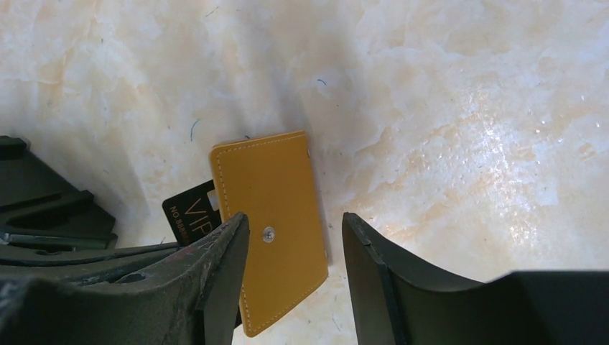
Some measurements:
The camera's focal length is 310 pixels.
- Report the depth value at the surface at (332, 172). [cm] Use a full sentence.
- Relative to the camera, the surface at (332, 172) sits at a depth of 21.7cm.
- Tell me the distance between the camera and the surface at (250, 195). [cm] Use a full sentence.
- From where the picture was taken, the surface at (250, 195) is about 16.0cm away.
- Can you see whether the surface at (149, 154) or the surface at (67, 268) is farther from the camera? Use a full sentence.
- Out of the surface at (149, 154) and the surface at (67, 268), the one further from the camera is the surface at (149, 154).
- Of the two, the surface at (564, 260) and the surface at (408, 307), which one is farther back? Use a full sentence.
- Between the surface at (564, 260) and the surface at (408, 307), the more distant from the lens is the surface at (564, 260).
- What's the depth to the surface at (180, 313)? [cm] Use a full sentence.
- The image puts the surface at (180, 313) at a depth of 6.5cm.
